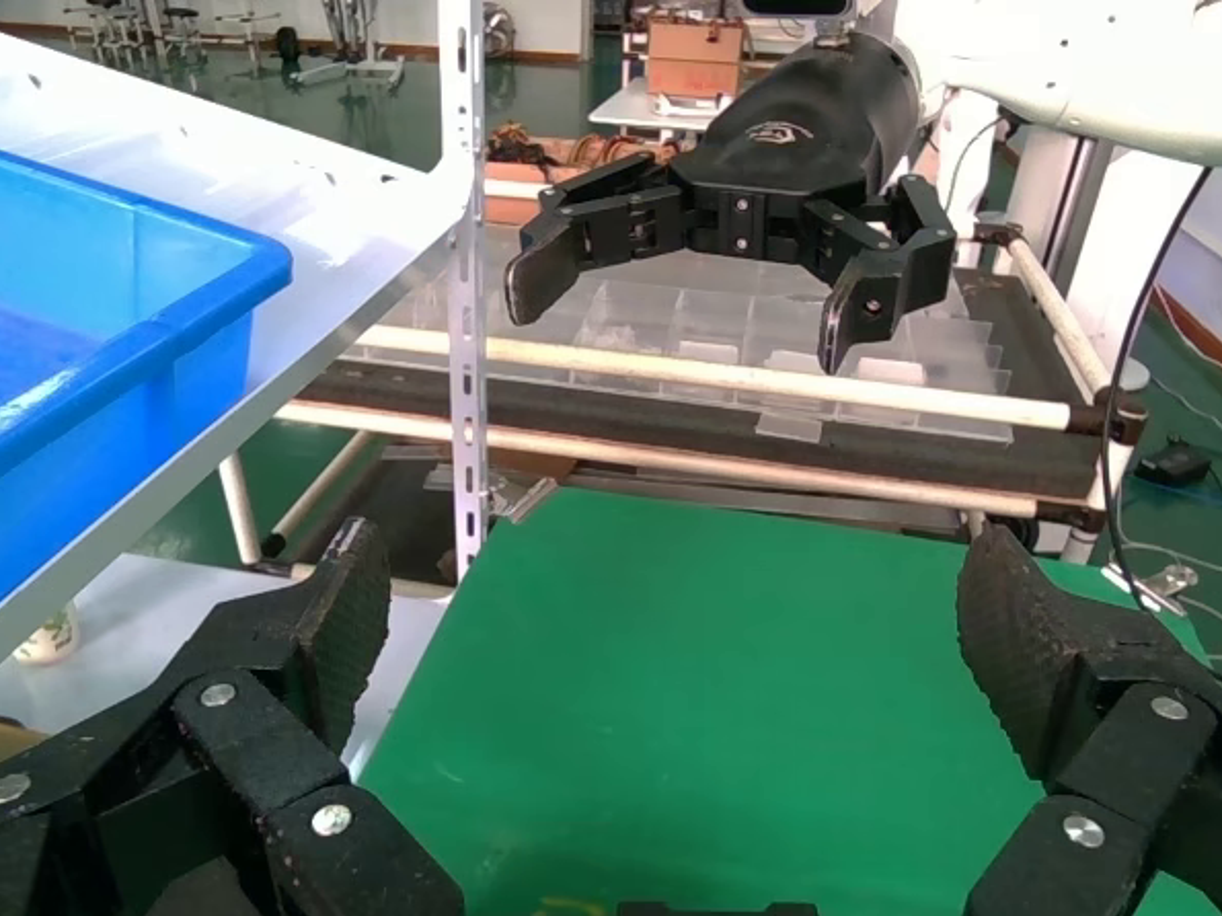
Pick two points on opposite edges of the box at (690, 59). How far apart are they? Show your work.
Physical span ~ 35.0 cm
Edge pixels: (650, 58), (740, 61)
Span in the image = sqrt((740 - 650)**2 + (61 - 58)**2) = 90 px
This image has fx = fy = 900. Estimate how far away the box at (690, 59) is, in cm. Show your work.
Depth = focal length * physical span / span in the image = 900 * 35.0 / 90 = 350.0 cm
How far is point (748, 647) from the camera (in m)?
0.681
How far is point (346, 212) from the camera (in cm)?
58.3
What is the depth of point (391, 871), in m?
0.081
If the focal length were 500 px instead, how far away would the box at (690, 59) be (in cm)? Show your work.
Depth = focal length * physical span / span in the image = 500 * 35.0 / 90 = 194.4 cm
